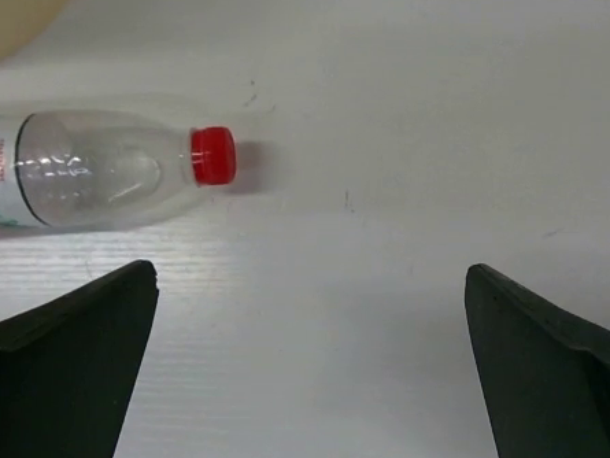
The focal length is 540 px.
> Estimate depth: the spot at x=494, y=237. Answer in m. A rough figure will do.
About 0.31 metres
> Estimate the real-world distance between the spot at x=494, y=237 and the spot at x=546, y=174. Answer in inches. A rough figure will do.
About 2 inches
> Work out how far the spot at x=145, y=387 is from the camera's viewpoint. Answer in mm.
About 316 millimetres
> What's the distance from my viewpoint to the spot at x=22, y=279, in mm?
About 326 millimetres
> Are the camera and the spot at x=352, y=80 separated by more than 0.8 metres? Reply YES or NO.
NO
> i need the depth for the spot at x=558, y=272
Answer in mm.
About 307 millimetres
